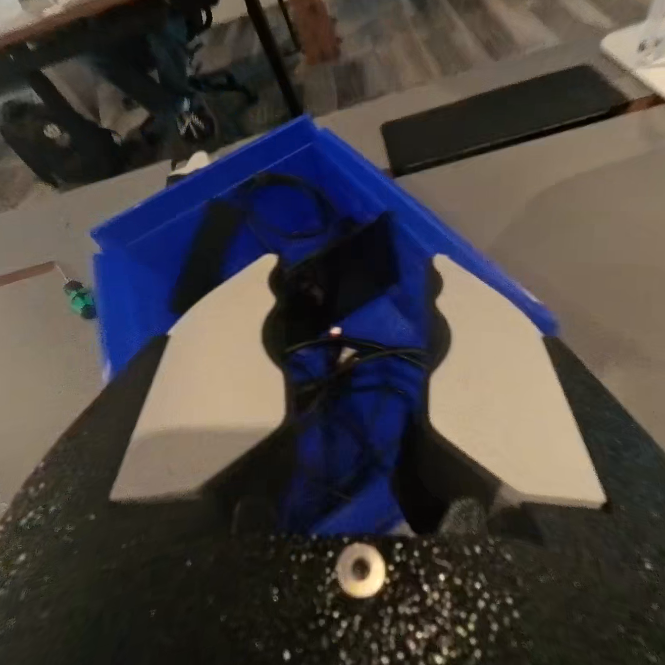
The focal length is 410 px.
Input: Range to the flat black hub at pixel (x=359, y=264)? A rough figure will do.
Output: 297 millimetres
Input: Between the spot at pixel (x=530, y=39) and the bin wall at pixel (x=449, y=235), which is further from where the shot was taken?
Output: the spot at pixel (x=530, y=39)
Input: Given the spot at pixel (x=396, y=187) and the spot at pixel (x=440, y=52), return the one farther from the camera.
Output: the spot at pixel (x=440, y=52)
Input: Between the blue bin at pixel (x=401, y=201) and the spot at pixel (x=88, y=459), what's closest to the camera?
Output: the spot at pixel (x=88, y=459)
